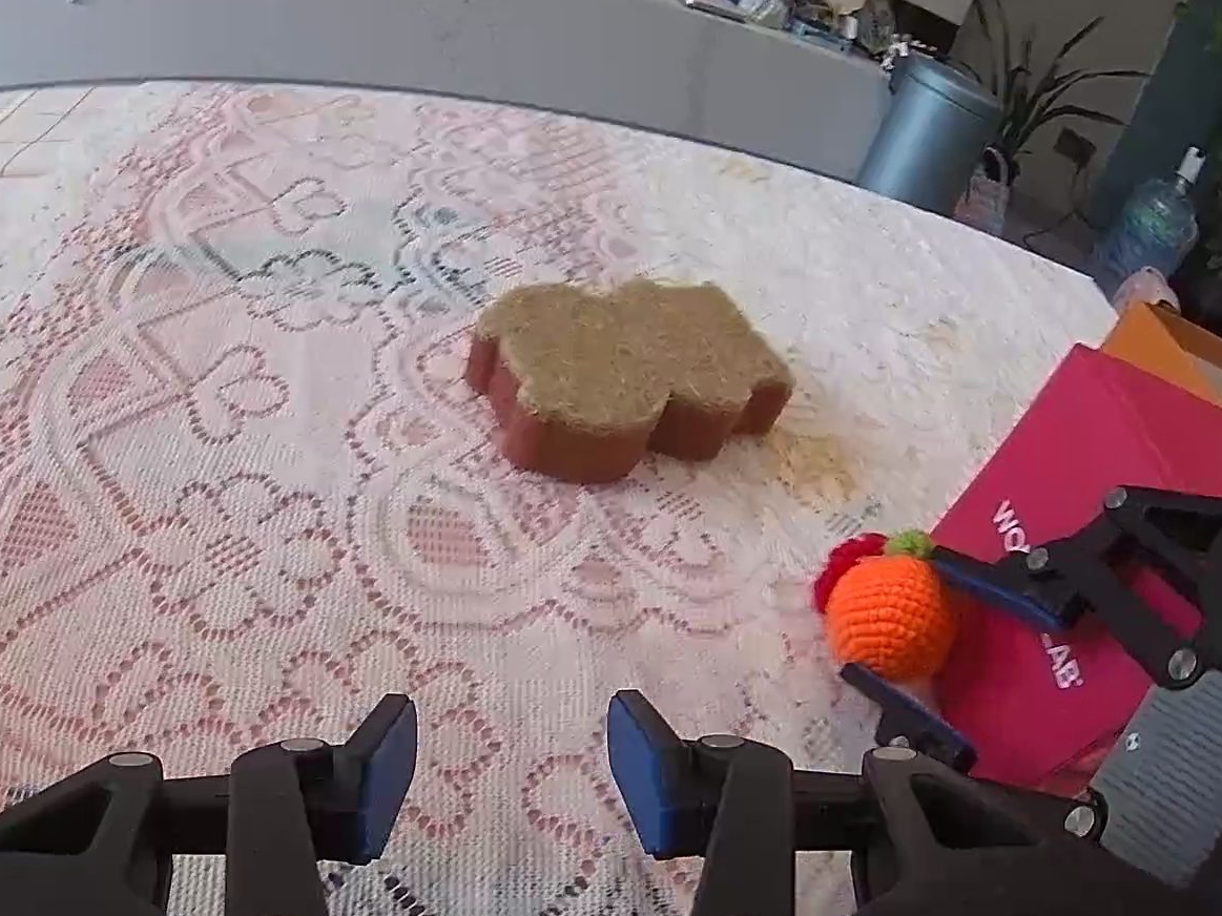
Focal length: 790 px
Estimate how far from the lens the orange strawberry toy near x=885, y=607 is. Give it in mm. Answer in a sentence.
The camera is separated from the orange strawberry toy near x=885, y=607 by 223 millimetres.
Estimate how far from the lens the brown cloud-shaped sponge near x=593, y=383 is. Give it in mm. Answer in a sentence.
The camera is separated from the brown cloud-shaped sponge near x=593, y=383 by 263 millimetres.
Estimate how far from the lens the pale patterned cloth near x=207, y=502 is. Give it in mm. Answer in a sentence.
The camera is separated from the pale patterned cloth near x=207, y=502 by 238 millimetres.
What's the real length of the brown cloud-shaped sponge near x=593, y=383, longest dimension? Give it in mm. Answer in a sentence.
Measured along its longest side, the brown cloud-shaped sponge near x=593, y=383 is about 123 millimetres.
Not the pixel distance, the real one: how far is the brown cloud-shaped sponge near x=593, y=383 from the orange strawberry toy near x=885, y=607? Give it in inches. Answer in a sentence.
The vector from the brown cloud-shaped sponge near x=593, y=383 to the orange strawberry toy near x=885, y=607 has a length of 4.8 inches.
